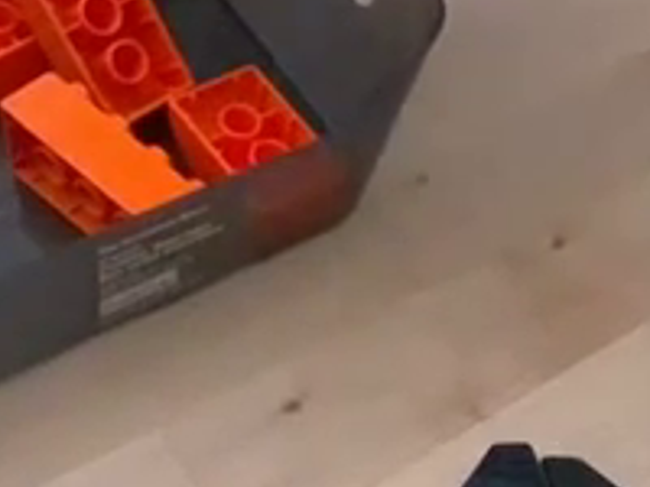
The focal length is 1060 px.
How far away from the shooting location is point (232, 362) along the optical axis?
32.0 cm

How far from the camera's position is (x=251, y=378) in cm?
31.8

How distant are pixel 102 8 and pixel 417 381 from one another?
0.15 m

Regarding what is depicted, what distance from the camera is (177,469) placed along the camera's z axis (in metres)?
0.30

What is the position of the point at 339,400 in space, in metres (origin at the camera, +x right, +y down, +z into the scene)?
(0.005, 0.048, 0.316)

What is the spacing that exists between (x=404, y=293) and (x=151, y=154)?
90mm

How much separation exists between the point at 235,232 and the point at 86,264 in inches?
1.92

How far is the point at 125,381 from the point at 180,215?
57 millimetres

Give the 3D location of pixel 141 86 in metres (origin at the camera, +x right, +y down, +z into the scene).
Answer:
(-0.057, -0.049, 0.348)

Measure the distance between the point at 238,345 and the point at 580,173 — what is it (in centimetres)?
14.3

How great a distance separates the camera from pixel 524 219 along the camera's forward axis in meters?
0.36

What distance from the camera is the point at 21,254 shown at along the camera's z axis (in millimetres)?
331

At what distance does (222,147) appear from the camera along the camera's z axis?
0.34m

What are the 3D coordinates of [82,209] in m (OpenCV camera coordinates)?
(-0.071, -0.009, 0.327)

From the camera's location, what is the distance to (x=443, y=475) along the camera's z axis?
0.31 metres

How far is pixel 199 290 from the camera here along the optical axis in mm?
332

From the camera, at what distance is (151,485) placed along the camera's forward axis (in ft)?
0.97
